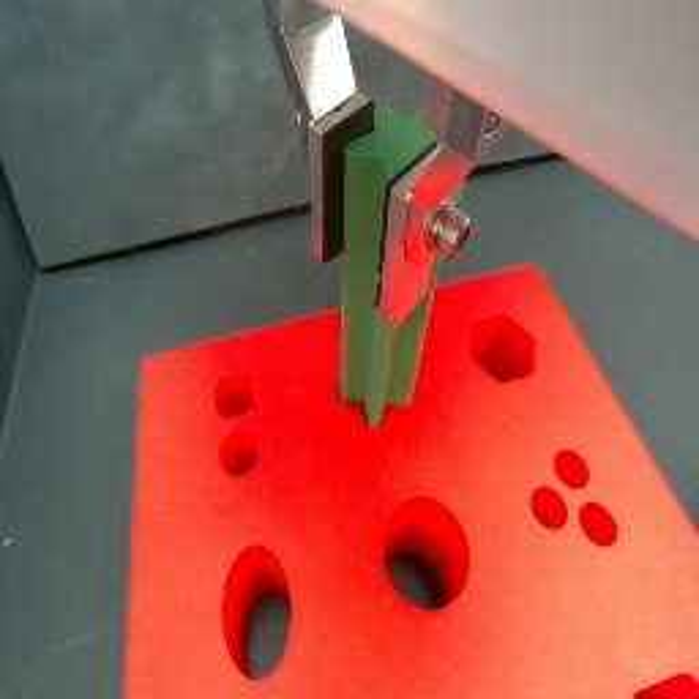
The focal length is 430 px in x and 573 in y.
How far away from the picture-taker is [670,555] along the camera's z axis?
0.17 metres

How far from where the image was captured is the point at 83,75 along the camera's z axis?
315 millimetres

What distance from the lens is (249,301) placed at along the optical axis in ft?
1.02

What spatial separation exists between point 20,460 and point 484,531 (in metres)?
0.26

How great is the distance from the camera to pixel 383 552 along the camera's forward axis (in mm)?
171

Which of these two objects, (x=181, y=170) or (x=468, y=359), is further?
(x=181, y=170)

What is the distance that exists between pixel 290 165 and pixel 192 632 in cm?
27.4

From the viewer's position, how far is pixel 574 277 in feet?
1.06

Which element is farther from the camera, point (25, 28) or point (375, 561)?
point (25, 28)

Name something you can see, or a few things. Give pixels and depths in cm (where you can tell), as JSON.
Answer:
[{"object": "long green rod", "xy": [375, 318]}, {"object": "red block", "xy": [301, 506], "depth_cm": 18.1}]

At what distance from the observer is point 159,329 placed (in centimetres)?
30.0

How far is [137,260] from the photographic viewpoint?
0.34 m

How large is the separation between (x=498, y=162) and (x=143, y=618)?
0.38 m

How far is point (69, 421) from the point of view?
0.26 meters

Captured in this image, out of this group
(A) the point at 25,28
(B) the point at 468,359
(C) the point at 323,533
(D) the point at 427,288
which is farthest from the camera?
(A) the point at 25,28

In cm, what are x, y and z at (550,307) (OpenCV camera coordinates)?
(11.4, -1.9, 23.2)

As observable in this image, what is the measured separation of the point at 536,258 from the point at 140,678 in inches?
12.69

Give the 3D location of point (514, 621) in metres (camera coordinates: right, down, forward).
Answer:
(0.064, 0.074, 0.156)
